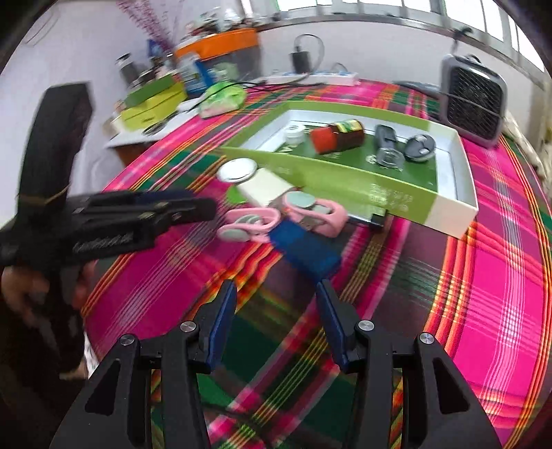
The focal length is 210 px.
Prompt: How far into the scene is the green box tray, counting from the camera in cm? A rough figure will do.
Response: 12

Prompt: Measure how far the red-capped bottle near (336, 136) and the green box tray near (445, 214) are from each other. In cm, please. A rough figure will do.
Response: 13

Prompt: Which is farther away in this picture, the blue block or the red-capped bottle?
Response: red-capped bottle

